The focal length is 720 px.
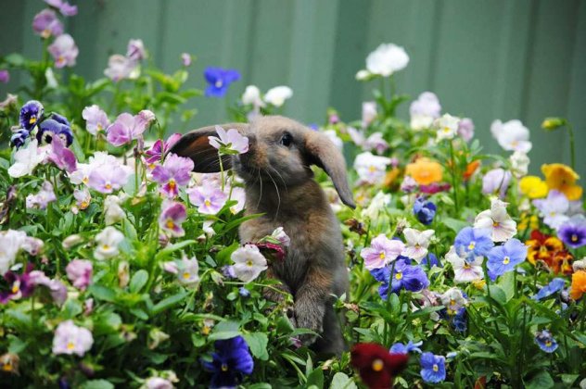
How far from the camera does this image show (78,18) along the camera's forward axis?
14.6 ft

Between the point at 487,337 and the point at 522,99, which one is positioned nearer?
the point at 487,337

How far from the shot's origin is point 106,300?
1.63 m

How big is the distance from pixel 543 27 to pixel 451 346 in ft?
10.5

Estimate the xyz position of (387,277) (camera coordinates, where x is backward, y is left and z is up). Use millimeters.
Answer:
(-2129, -278, -245)

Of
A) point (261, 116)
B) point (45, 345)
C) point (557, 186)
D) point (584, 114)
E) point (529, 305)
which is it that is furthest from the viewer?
point (584, 114)

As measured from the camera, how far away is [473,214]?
10.1 ft

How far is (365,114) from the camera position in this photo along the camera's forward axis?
4.11 meters

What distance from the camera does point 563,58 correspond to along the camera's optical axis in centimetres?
470

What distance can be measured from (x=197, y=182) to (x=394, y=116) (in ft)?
7.94

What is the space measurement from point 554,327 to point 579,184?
2.65 metres

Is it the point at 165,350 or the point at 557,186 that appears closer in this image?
the point at 165,350

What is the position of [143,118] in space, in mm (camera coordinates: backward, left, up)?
(-2000, 415, 212)

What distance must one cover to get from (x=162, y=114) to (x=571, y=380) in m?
2.55

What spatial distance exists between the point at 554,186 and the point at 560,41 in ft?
5.77

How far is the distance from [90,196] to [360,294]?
111 centimetres

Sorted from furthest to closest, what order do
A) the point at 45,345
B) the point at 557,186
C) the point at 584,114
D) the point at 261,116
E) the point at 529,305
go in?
the point at 584,114 > the point at 557,186 > the point at 261,116 > the point at 529,305 > the point at 45,345

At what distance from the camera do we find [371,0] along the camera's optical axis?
479cm

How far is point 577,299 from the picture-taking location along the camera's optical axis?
213 centimetres

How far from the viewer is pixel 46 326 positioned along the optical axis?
1.57 m

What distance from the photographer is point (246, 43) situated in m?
4.74

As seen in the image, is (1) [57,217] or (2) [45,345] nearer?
(2) [45,345]

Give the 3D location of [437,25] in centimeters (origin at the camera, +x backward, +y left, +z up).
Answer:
(-478, -95, 112)
